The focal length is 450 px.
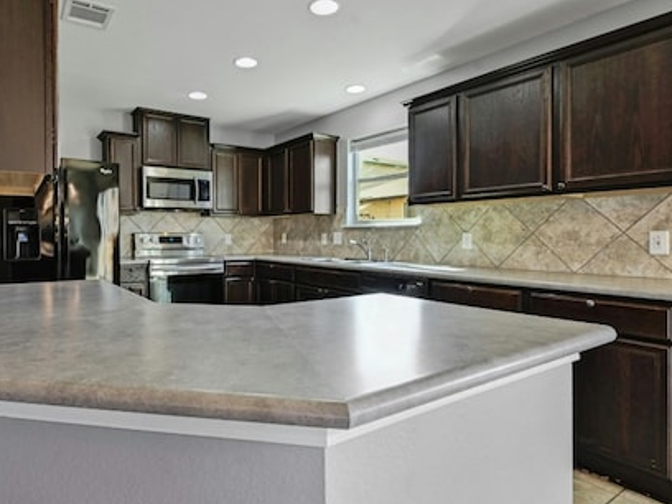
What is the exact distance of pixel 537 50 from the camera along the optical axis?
2989 millimetres

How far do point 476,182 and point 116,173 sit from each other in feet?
9.85

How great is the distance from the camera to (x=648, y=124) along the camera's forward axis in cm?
225

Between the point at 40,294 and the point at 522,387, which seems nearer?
the point at 522,387

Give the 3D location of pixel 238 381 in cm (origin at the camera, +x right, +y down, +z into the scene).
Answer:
(-16, 20, 70)

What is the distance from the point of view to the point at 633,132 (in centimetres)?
230

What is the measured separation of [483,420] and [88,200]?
3619mm

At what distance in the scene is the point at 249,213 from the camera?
16.7ft

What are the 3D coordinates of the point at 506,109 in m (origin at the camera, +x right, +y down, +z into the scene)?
(1.00, -0.86, 2.79)

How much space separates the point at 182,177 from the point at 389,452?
4.10 metres

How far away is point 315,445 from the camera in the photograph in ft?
2.38

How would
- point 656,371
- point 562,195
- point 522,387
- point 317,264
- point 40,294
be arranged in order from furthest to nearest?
point 317,264
point 562,195
point 656,371
point 40,294
point 522,387

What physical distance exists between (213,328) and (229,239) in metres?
4.31

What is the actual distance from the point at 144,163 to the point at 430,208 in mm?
2758

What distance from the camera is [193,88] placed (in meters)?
3.69

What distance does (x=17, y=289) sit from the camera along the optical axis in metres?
1.82

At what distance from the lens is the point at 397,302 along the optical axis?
1493 millimetres

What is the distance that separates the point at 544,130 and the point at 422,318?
1878 millimetres

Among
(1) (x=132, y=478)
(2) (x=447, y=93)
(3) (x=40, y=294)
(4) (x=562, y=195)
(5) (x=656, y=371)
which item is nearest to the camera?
(1) (x=132, y=478)

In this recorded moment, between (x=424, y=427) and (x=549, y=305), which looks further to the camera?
(x=549, y=305)

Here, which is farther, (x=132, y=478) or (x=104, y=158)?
(x=104, y=158)

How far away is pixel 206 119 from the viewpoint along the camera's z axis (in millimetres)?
4628

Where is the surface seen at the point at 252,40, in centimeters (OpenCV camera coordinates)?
(-56, -139, 281)
